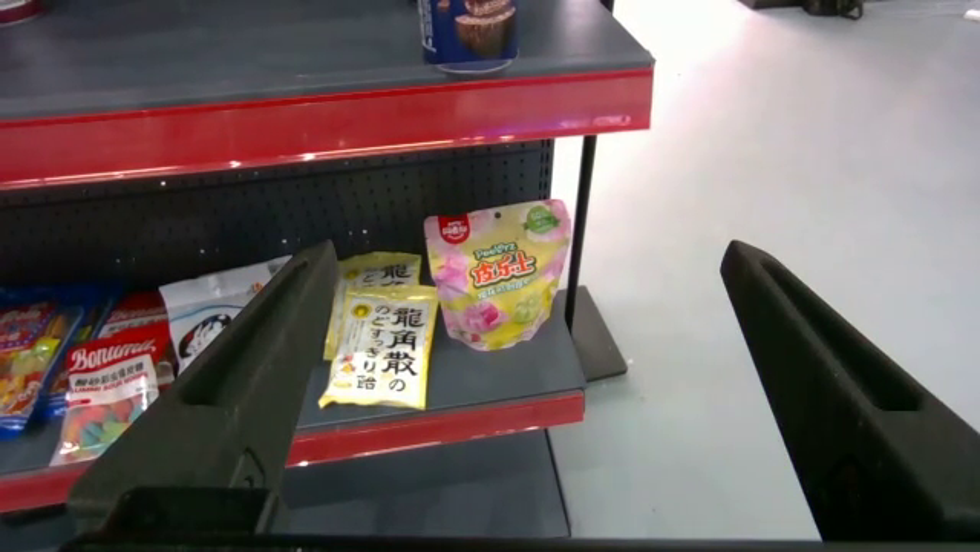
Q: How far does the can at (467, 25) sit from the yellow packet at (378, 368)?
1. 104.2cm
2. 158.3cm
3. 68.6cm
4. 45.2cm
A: 4. 45.2cm
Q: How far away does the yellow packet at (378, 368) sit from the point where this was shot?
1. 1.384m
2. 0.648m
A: 2. 0.648m
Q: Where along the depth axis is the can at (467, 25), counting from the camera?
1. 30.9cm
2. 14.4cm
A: 1. 30.9cm
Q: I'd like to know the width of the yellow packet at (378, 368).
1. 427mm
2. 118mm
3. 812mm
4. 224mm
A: 2. 118mm
